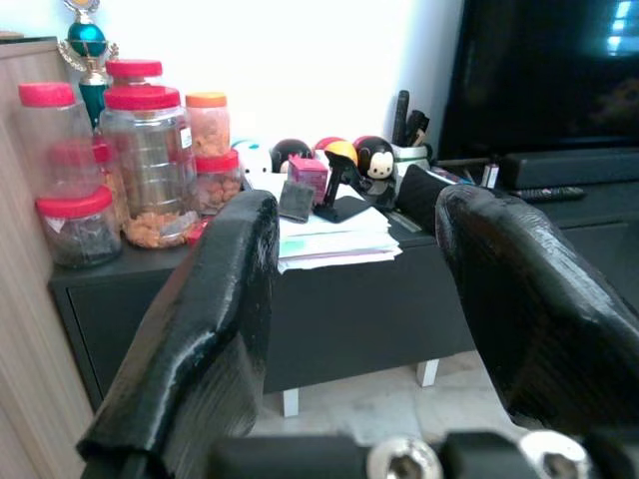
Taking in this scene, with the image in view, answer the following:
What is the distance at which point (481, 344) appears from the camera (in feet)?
0.259

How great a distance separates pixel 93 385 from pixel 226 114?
54.9 centimetres

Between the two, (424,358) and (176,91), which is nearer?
(176,91)

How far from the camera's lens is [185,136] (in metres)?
0.687

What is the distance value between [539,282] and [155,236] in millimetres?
731

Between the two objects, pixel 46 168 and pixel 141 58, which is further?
pixel 141 58

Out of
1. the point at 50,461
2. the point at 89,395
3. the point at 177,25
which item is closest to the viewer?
the point at 50,461

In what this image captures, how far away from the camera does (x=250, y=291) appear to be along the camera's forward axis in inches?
2.49

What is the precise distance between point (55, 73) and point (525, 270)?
37.55 inches

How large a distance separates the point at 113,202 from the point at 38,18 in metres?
0.433

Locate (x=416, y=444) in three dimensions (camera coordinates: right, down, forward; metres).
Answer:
(0.013, 0.028, 0.053)

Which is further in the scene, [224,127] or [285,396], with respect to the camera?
[285,396]

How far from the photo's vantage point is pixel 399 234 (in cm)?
79.4

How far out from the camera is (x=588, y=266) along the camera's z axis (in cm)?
6.1

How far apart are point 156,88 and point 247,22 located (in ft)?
1.063

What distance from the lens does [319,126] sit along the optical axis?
1.043 metres

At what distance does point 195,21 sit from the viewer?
2.849 ft

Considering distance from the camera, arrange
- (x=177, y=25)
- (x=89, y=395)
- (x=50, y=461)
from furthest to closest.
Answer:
1. (x=177, y=25)
2. (x=89, y=395)
3. (x=50, y=461)

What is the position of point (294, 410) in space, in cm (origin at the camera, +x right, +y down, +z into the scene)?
(-5.6, 45.2, 102.5)

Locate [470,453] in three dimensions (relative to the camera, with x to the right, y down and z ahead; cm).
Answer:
(2.1, 3.0, 5.4)

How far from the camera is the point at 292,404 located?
1.013 m

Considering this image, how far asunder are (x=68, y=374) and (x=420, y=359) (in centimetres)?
68.4

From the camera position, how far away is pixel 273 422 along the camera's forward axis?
1.013 meters
